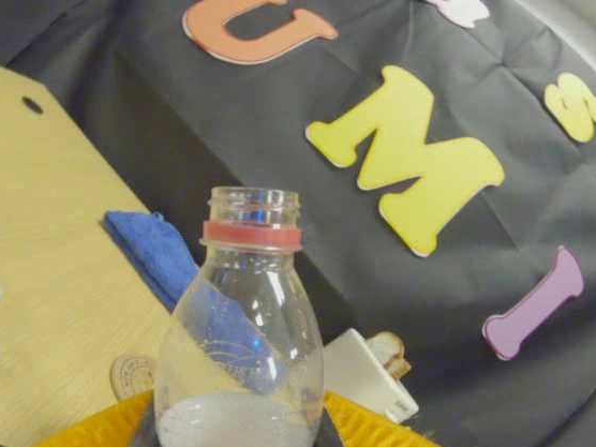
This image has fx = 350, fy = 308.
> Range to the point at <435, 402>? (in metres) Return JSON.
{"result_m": 0.661}
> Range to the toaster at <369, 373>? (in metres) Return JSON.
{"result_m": 0.466}
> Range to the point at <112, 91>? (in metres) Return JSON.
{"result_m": 0.653}
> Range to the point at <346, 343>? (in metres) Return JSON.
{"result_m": 0.586}
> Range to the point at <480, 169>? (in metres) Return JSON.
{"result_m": 0.706}
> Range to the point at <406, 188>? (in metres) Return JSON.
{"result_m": 0.710}
